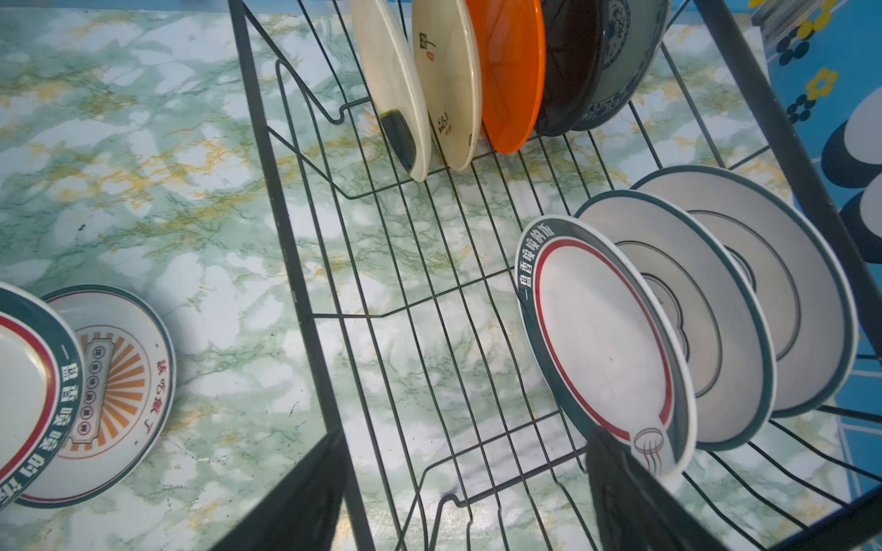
How far should the fingers shift up or down, in the wrist frame, to be in line with the cream plate at (x=782, y=255) in centimeters?
=> up 1.3
How far should the fingers shift up or down, in the wrist frame, to be in line with the foremost large plate at (x=681, y=259) in centimeters?
=> up 0.7
How much further along its pointing direction must the tool tip go to reach the level of the foremost large plate at (x=681, y=259) in centimeters? Leave out the unit.
=> 11.6
What lateral offset separates the foremost large plate at (x=681, y=259) from the gripper's fingertips in centimeters?
=> right 13.9
Should the TCP slide left or right to align with the frontmost large plate at (x=598, y=329)?
=> right
Going 8 centimeters along the direction the fingers point: short of the cream plate at (x=782, y=255) still? Return a boolean.
=> True
Would the frontmost large plate at (x=598, y=329) remain out ahead of the end effector after it moves 20 centimeters forward? Return a boolean.
=> False
Is the target, the cream plate at (x=782, y=255), left or right of where the fingers are?
=> right
